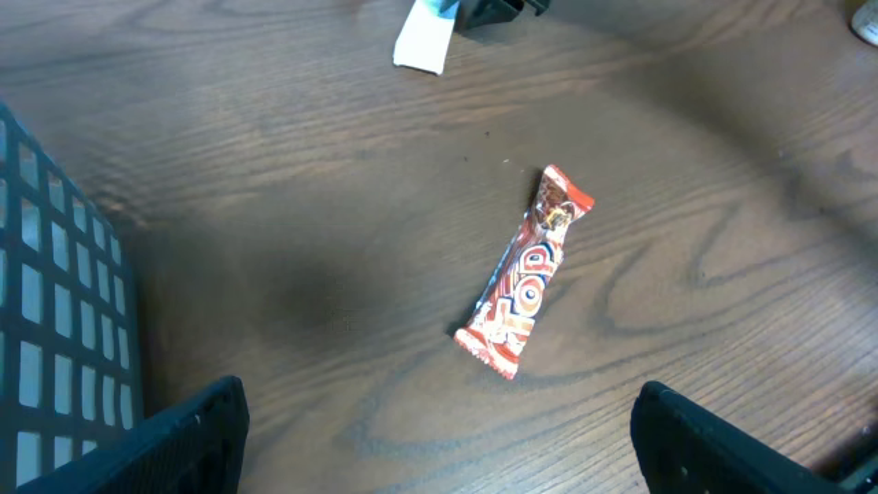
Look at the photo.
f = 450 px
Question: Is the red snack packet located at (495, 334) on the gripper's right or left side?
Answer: Right.

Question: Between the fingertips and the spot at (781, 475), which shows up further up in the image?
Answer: The fingertips.

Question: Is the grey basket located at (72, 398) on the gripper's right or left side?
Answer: Left.

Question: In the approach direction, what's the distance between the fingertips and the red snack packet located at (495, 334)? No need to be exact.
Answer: 8 in.

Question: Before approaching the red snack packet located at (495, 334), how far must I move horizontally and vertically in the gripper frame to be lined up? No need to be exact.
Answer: 2 in right; 5 in down.

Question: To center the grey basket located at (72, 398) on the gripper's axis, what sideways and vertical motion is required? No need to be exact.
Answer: 7 in left; 3 in down.

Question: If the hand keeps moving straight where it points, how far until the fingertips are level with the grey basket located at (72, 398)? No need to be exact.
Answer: 3 in.

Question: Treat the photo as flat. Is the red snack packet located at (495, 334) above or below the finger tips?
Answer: Above.

